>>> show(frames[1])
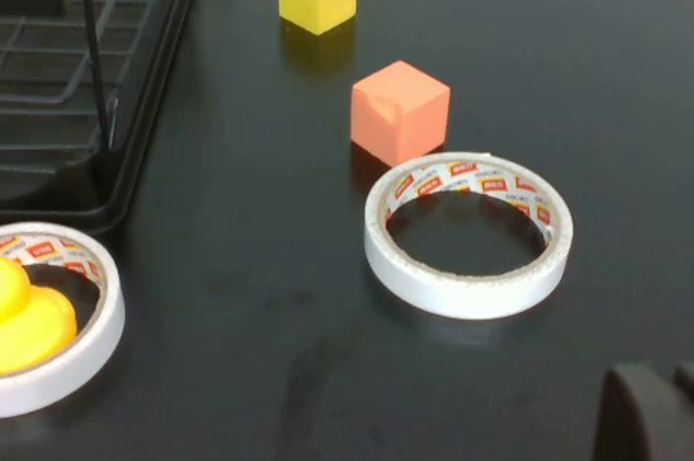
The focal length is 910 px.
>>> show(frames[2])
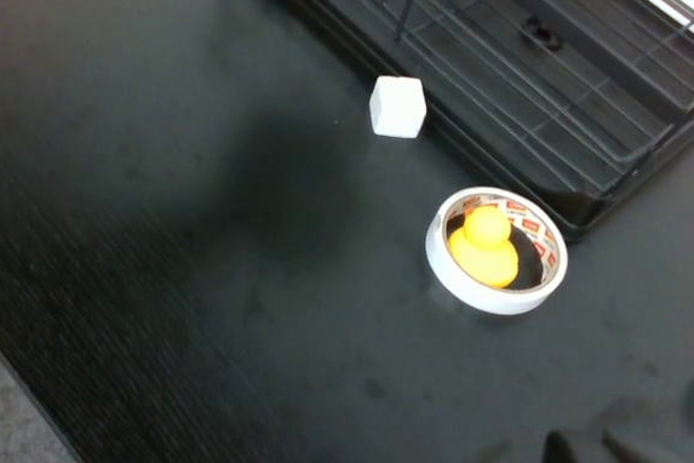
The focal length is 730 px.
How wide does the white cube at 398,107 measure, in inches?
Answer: 1.8 inches
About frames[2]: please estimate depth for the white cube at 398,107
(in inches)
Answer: 21.7 inches
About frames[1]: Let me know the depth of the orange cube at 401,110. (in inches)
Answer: 19.6 inches
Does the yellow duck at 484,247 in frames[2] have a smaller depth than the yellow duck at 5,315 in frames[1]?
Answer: no
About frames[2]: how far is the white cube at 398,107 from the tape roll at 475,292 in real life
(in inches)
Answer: 6.1 inches
